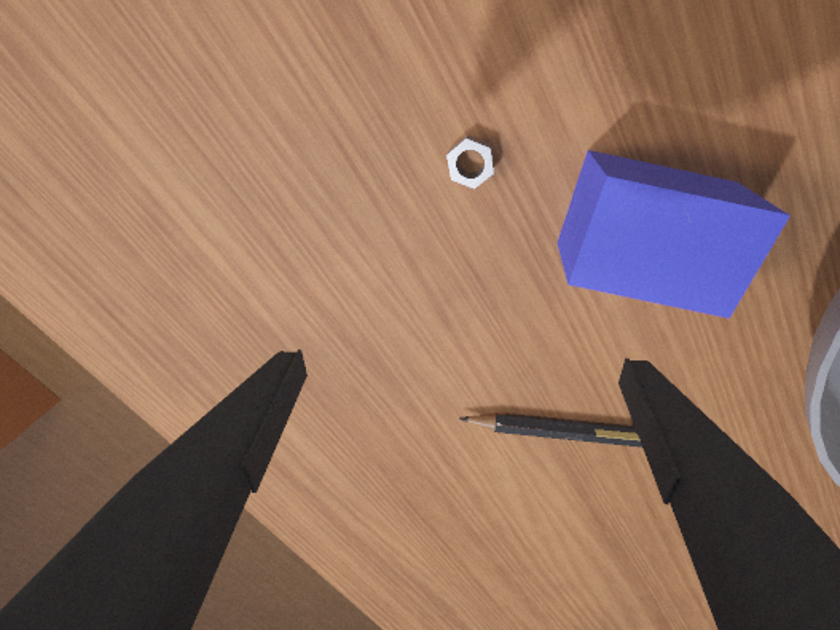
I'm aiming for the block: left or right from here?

Easy: right.

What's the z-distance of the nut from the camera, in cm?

Its depth is about 17.0 centimetres.

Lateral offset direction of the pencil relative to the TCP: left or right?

For the pencil, it's right.

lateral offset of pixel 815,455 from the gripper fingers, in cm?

About 18.0 centimetres right.

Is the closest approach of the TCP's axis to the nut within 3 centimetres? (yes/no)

yes

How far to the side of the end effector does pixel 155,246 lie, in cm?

Close to 14.0 centimetres left.

